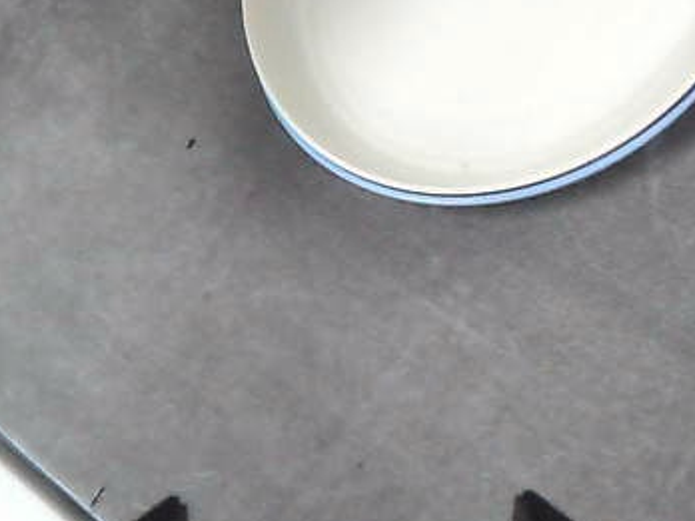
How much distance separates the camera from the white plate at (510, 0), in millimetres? 366
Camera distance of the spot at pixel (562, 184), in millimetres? 316
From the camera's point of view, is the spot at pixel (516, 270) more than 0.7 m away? No
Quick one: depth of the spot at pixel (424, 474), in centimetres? 32.1
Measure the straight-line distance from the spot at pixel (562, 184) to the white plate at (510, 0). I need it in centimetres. 9.2
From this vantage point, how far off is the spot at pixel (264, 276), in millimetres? 372
